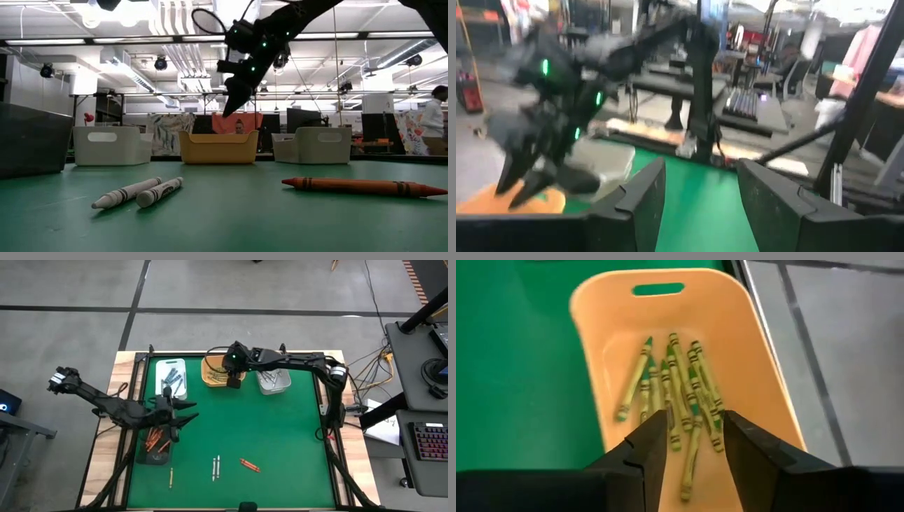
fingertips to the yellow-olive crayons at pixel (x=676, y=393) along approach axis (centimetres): 11.4
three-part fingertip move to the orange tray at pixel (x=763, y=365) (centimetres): right 6.1; up 0.3; forward 9.0
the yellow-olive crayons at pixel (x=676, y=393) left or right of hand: left
